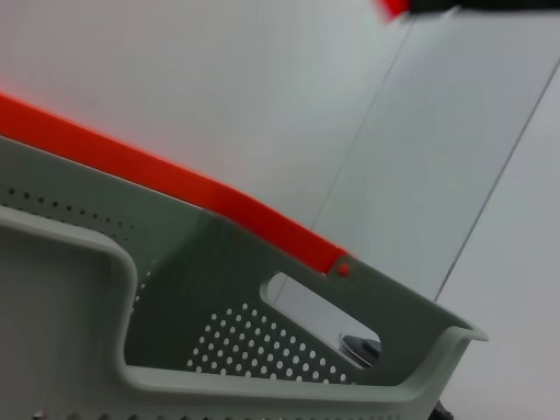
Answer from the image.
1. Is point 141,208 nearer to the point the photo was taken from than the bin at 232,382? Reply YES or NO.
NO.
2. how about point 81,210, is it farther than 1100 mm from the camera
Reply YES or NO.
NO.
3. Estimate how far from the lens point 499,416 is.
I'd say 89.2 cm.
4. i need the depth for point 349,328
Roughly 77.6 cm from the viewpoint.
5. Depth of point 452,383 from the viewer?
Close to 93.5 cm.
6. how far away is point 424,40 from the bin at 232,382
Just about 52.2 cm.
